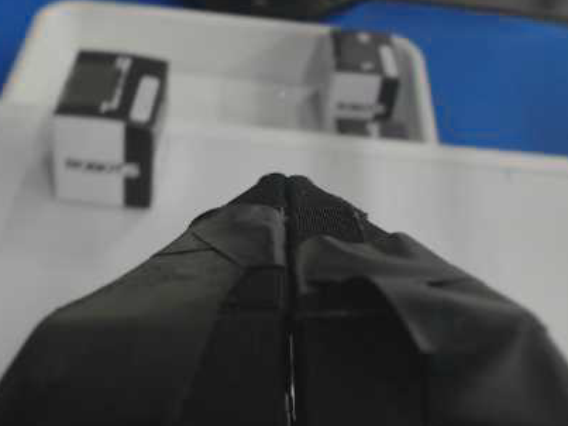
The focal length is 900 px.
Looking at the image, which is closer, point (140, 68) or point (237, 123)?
point (140, 68)

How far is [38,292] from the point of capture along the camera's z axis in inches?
16.97

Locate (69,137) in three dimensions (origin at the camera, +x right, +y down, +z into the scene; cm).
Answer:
(-10.5, -3.7, 44.3)

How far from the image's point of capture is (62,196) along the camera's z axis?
47.7cm

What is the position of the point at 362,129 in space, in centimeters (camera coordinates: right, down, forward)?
(5.6, -5.9, 63.1)

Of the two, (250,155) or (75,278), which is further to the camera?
(250,155)

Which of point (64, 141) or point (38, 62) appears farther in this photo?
point (38, 62)

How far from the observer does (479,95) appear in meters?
0.698

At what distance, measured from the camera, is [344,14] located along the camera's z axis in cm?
76.6

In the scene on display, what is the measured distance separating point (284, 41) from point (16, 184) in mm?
268

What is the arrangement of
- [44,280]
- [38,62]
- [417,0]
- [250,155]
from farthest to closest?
[417,0], [38,62], [250,155], [44,280]

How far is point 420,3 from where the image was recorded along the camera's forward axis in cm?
80.0

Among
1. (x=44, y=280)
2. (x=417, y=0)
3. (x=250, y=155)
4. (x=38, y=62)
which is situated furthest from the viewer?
(x=417, y=0)

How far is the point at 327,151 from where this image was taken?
0.530m

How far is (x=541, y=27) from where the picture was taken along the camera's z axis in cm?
79.4

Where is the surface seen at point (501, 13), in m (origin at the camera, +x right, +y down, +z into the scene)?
(0.197, -0.181, 0.803)

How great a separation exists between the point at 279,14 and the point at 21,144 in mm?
297

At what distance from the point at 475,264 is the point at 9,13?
43.3 centimetres

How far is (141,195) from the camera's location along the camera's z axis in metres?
0.469

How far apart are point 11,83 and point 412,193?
27.1 centimetres

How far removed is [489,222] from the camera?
0.503m

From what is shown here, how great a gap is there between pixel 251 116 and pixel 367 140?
14.1 cm

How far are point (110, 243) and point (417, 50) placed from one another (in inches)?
12.46
